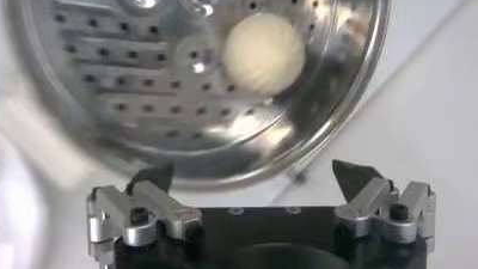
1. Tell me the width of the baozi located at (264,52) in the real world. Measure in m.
0.069 m
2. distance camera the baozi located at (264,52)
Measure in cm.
Depth: 32.5 cm.
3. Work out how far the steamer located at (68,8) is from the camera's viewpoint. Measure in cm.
About 30.8 cm.
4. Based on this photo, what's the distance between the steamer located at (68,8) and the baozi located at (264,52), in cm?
That's roughly 15.9 cm.
